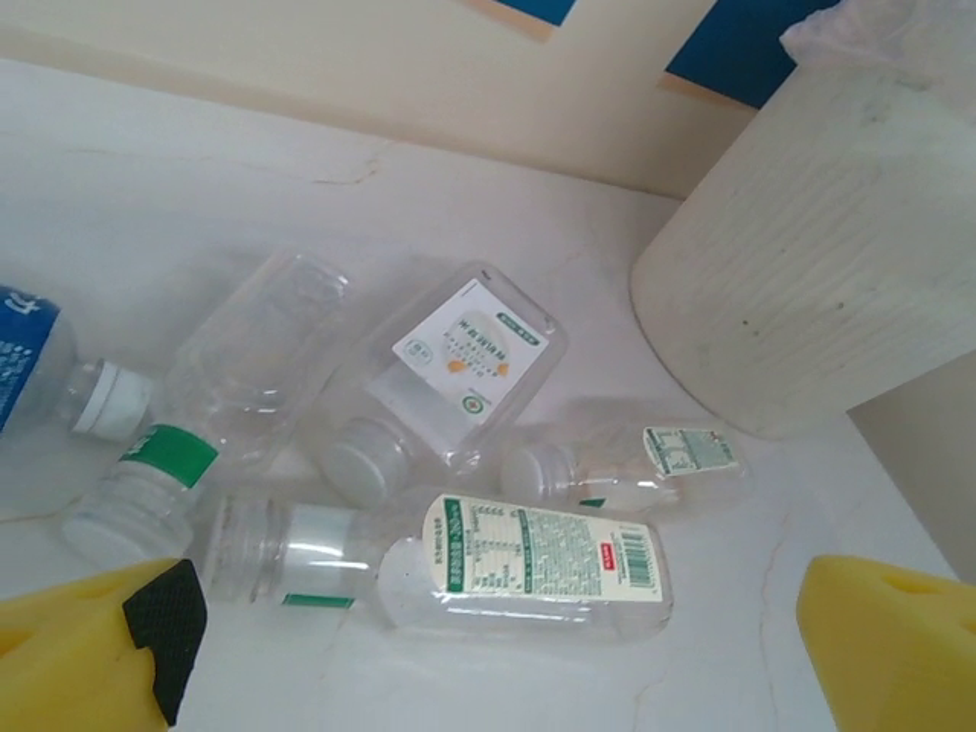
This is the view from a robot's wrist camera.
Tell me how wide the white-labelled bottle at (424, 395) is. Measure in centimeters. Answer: 8.4
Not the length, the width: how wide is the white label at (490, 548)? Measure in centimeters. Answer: 3.8
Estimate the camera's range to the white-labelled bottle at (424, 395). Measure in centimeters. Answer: 29.3
